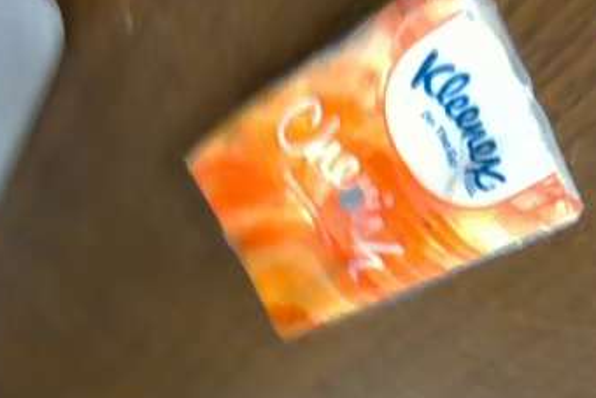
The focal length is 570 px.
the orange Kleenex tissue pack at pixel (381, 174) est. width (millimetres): 53
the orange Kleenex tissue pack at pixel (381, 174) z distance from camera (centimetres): 12.3
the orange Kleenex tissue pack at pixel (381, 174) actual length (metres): 0.076
